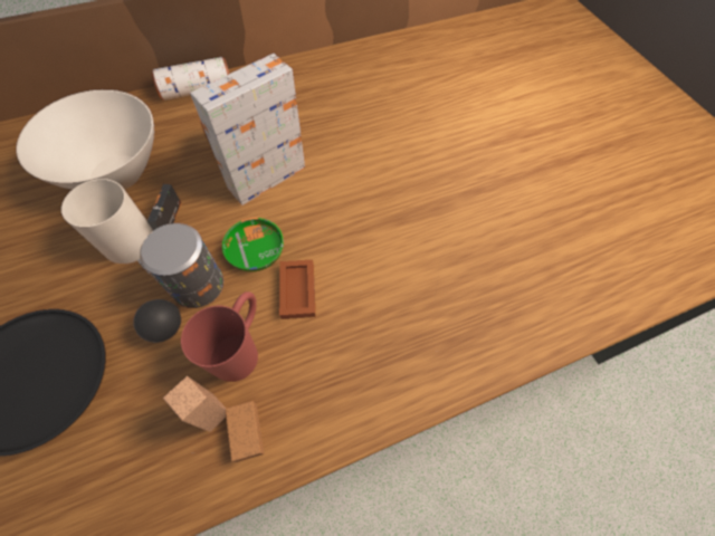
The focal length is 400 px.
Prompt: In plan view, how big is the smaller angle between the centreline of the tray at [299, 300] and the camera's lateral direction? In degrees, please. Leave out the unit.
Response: 85

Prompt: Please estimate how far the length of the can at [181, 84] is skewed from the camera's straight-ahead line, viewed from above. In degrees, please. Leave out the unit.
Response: 69

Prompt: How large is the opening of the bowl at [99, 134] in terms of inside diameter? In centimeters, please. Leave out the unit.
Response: 19

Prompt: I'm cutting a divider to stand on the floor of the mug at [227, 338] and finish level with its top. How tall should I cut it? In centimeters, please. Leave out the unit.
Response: 9

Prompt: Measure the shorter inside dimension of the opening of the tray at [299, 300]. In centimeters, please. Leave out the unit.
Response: 3

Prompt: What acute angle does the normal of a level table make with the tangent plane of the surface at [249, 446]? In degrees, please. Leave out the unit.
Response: 90

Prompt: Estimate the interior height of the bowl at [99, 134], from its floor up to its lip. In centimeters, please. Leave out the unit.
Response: 9

